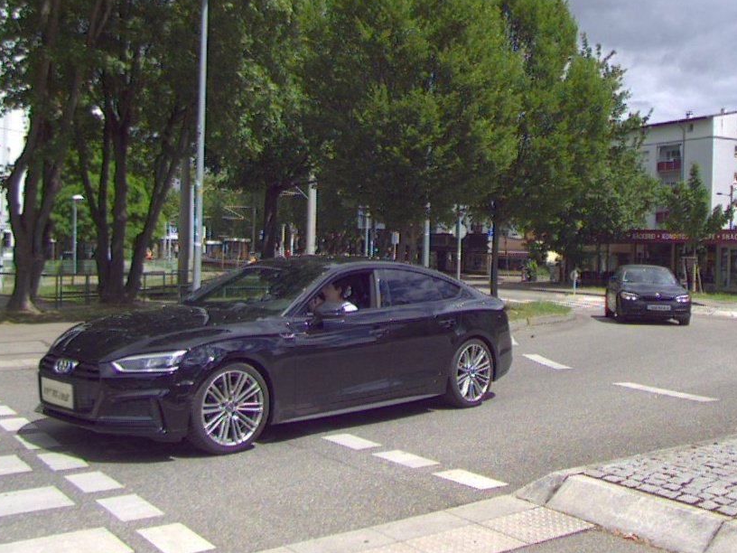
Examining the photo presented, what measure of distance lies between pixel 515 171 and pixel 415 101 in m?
8.97

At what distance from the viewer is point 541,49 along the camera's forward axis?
20.6m

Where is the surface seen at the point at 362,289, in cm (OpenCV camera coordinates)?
(-6, 12, 828)

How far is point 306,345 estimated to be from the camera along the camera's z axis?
7.10 meters

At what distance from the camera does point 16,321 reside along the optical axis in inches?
535

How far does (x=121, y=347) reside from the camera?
7.00 meters

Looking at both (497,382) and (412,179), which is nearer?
(497,382)

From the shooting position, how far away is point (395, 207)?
1668 cm

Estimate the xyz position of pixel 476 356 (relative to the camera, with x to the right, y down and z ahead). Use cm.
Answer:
(107, 75, 879)

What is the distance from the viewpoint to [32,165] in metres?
16.1

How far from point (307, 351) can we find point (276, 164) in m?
24.0

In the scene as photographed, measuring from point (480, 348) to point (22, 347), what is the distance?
19.6 ft

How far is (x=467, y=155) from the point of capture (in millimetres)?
16040

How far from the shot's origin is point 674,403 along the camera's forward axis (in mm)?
8093

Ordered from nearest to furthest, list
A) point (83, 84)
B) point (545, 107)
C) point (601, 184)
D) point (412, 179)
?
point (412, 179)
point (83, 84)
point (545, 107)
point (601, 184)

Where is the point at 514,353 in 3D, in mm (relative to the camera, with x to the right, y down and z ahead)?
(1487, 749, 9076)

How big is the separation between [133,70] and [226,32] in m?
3.06

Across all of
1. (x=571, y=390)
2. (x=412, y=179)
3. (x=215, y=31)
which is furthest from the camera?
(x=215, y=31)

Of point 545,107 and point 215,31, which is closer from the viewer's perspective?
point 215,31

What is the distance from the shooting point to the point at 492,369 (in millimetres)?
8904

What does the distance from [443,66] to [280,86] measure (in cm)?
568

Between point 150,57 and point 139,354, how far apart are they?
14.6 metres

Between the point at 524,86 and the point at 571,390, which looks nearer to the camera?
the point at 571,390
